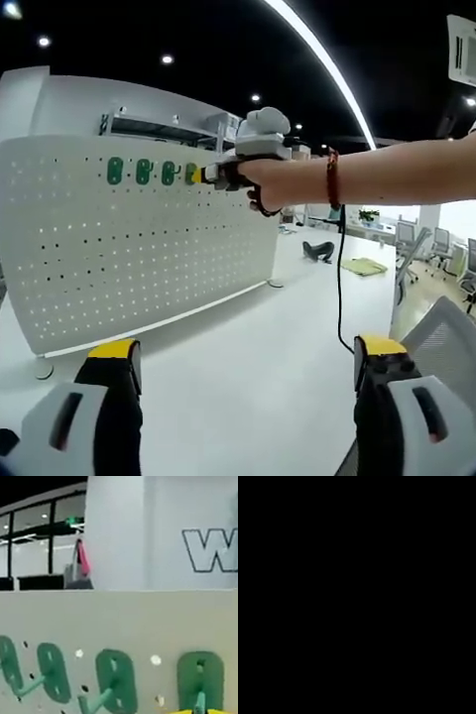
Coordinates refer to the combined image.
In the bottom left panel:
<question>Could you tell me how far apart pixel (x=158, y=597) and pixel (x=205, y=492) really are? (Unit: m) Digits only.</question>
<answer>2.62</answer>
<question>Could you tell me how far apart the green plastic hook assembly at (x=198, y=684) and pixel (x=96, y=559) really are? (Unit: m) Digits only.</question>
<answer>2.56</answer>
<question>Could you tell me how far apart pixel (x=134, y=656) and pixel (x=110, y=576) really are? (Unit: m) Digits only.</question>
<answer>2.45</answer>
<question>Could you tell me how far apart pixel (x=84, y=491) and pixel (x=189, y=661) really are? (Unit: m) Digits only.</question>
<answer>3.74</answer>
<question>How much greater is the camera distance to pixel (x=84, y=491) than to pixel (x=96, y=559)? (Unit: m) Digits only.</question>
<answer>0.84</answer>
